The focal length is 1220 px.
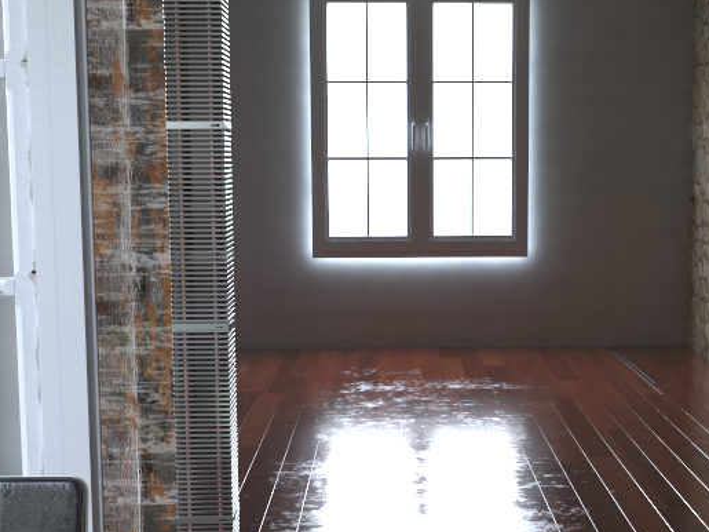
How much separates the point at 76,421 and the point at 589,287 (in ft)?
22.7

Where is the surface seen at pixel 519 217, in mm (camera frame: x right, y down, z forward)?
(1208, -357, 8864)

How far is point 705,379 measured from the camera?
25.1ft

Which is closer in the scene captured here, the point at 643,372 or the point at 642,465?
the point at 642,465

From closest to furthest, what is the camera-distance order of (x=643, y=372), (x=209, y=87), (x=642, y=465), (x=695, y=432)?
(x=209, y=87) → (x=642, y=465) → (x=695, y=432) → (x=643, y=372)

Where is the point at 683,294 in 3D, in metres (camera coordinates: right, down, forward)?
(2.47, 0.21, 9.01)

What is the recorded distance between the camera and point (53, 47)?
2.44 meters

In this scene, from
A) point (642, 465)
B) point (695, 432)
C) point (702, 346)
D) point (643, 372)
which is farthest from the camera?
point (702, 346)

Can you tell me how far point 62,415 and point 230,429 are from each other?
346 millimetres

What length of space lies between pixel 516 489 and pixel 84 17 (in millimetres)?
3323

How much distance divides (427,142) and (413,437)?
315cm

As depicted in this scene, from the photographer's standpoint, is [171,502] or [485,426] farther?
[485,426]

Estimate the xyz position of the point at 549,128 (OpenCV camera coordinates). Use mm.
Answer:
(1440, -1007, 8931)

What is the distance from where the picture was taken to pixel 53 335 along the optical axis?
249 cm

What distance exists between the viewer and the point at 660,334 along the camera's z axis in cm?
904

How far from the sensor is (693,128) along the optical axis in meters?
8.85

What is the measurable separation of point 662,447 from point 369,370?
8.79 ft

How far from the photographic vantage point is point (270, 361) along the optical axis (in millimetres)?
8540

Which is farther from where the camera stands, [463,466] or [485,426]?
[485,426]

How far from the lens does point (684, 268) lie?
8994mm

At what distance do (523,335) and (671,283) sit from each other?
3.84 feet

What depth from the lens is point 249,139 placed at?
9000mm

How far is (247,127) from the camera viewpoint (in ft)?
29.5
